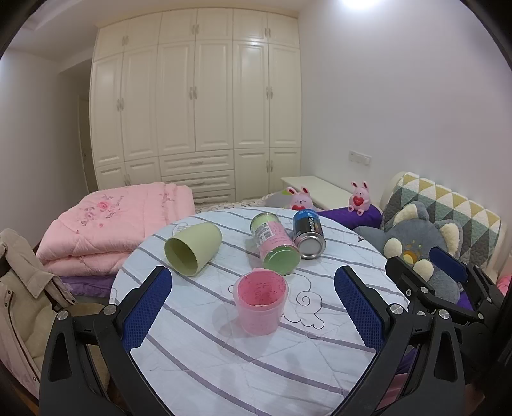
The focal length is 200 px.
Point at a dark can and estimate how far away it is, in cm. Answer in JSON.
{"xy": [308, 234], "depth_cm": 35.4}
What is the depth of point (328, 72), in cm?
138.9
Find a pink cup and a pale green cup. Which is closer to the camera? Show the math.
Pink cup: at (260, 293), depth ≈ 25.7 cm
Pale green cup: at (198, 250), depth ≈ 31.4 cm
Compare the depths: 25.7 < 31.4
Closer: pink cup
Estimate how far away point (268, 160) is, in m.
2.130
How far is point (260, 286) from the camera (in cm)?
25.3
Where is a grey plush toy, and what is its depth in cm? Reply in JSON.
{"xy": [411, 237], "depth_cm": 60.5}
